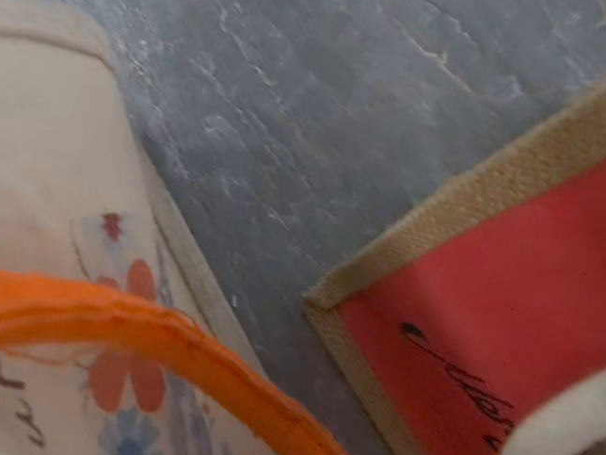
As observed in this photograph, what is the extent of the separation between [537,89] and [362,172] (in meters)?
0.104

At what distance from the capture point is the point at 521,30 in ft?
1.247

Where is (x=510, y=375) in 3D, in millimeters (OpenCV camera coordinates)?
(68, 49, 242)

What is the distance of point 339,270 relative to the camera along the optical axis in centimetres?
29.9

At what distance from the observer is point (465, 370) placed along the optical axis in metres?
0.267

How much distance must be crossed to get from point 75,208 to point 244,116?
0.192 metres

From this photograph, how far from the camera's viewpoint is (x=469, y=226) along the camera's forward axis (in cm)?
20.4

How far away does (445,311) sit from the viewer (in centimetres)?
24.7

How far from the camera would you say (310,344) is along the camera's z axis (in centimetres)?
31.6

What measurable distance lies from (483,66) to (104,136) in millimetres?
251

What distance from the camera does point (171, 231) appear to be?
12.06 inches

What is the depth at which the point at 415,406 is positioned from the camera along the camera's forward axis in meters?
0.305

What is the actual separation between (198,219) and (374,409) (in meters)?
0.120

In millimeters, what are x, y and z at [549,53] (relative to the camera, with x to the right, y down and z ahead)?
(123, -85, 380)

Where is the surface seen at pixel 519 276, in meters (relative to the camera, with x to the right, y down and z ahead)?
(0.059, 0.014, 0.201)

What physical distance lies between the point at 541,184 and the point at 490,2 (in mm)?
235

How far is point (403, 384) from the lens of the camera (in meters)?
0.304

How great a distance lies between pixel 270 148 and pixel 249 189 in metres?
0.024
